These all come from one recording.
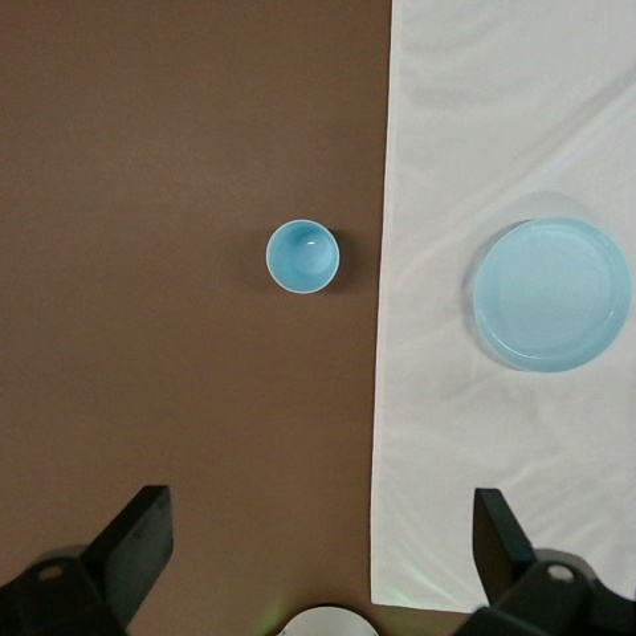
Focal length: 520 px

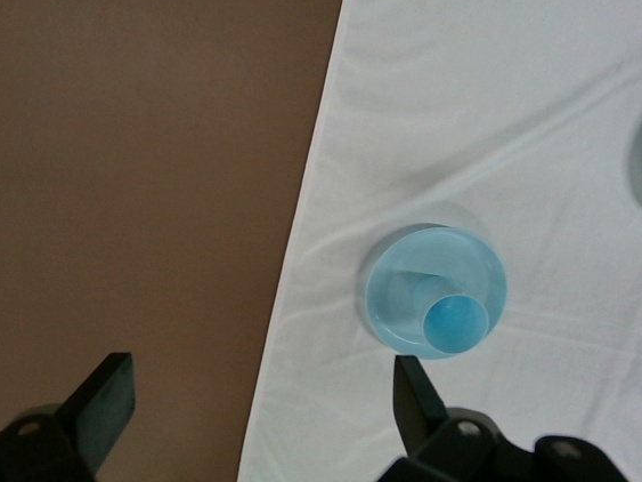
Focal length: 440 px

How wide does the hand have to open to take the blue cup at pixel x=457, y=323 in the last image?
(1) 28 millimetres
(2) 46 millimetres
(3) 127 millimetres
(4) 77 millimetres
(4)
